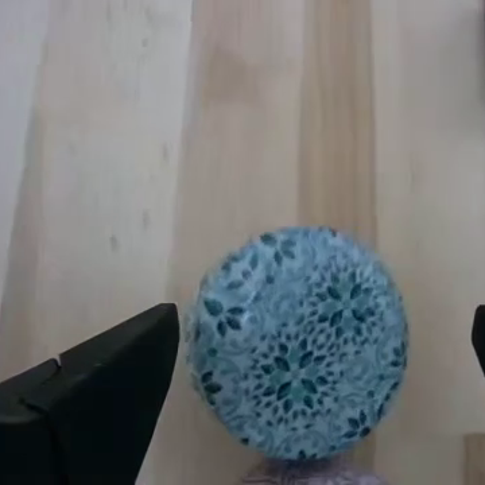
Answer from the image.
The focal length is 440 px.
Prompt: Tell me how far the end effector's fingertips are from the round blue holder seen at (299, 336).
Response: 0.8 cm

